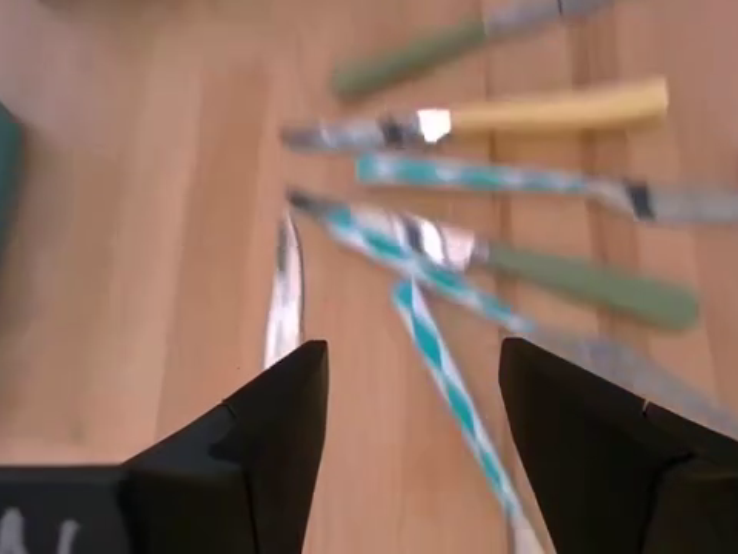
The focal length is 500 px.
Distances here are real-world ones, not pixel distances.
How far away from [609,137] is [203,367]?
0.26 metres

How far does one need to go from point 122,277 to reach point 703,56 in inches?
14.54

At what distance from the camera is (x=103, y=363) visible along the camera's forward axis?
0.30 metres

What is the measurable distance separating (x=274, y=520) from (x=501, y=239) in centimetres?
22.5

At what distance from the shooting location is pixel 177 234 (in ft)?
1.04

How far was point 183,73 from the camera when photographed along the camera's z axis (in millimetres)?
359

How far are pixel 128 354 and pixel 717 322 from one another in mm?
319

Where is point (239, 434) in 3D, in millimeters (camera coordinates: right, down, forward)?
(-17, 21, 65)

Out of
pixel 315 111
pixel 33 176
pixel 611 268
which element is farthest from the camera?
pixel 33 176

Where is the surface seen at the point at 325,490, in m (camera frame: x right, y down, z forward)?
(-0.022, 0.108, 0.251)

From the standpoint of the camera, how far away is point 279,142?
322mm

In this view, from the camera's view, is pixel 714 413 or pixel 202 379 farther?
pixel 202 379

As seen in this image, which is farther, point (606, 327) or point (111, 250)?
point (111, 250)

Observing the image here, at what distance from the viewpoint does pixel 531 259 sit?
258 millimetres

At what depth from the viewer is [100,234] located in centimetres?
33.2

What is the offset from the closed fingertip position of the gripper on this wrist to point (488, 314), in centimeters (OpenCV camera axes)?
(5.2, -0.1, 14.7)

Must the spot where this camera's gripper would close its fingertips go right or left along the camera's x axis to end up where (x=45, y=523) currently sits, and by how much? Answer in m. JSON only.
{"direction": "left", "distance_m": 0.034}

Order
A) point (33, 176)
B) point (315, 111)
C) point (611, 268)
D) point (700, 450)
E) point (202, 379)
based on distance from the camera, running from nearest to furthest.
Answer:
point (700, 450)
point (611, 268)
point (202, 379)
point (315, 111)
point (33, 176)

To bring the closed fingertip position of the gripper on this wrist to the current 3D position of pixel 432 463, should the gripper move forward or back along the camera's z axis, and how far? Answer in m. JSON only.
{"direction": "forward", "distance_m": 0.135}

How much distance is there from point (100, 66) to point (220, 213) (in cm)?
17.8

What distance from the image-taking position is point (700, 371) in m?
0.23

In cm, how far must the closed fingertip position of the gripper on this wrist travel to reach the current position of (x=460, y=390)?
14.7

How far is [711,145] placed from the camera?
26.2cm

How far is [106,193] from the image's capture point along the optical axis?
34.2 cm

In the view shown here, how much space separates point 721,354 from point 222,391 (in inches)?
10.00

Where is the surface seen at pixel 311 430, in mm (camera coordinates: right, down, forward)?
(-10, 27, 88)

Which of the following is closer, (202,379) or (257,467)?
(257,467)
